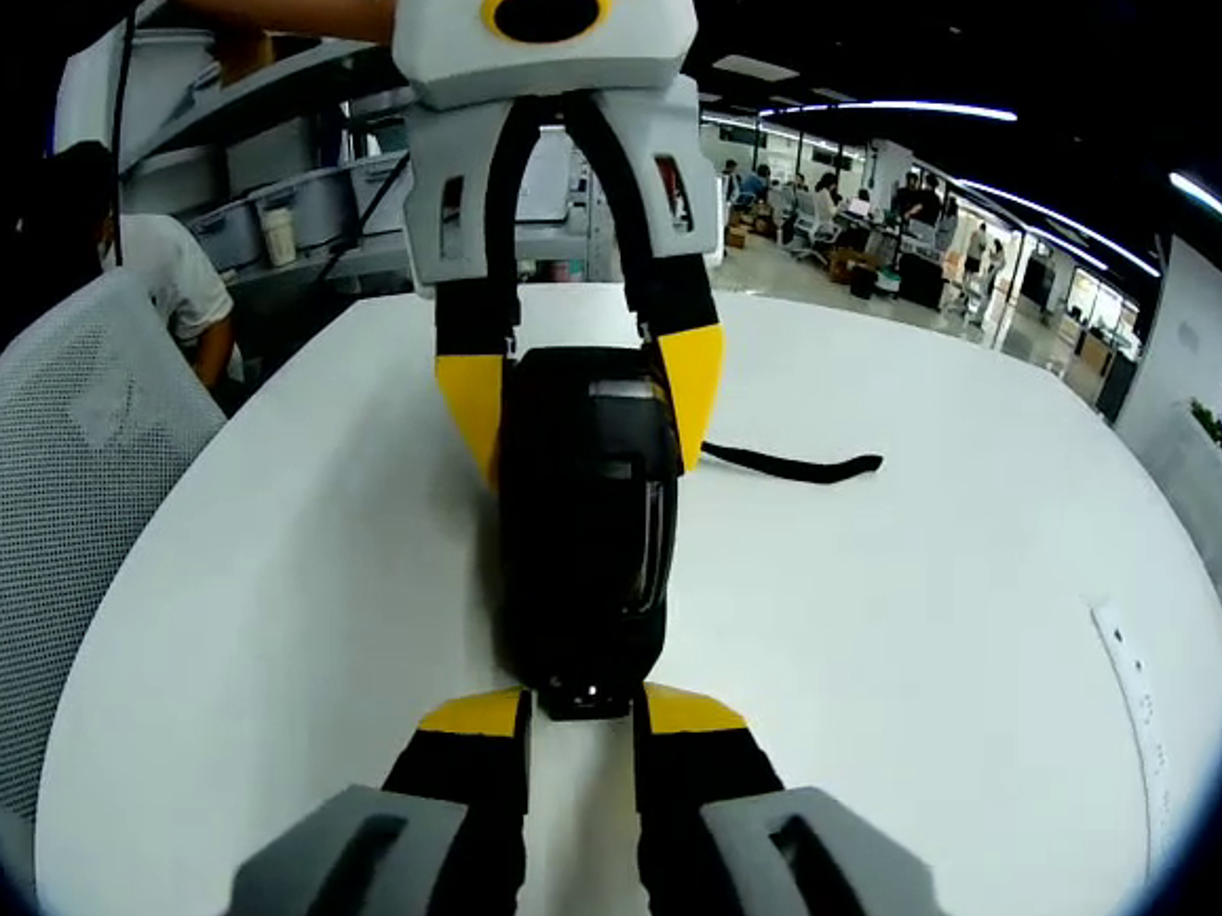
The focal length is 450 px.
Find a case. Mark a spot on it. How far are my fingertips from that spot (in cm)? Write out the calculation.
Where the fingertips would meet: at (598, 680), depth ≈ 12.5 cm
Case: at (581, 518), depth ≈ 9.5 cm
Forward = object depth − fingertip depth = 9.5 − 12.5 = -3.0 cm
Right of the fingertips ≈ -0.5 cm
Down from the fingertips ≈ -5.3 cm
Total distance = √(forward² + right² + down²) = √((-3.0)² + (-0.5)² + (-5.3)²) = 6.1 cm
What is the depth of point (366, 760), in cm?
10.4
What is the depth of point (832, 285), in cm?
343.9
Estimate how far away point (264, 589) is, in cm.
14.8
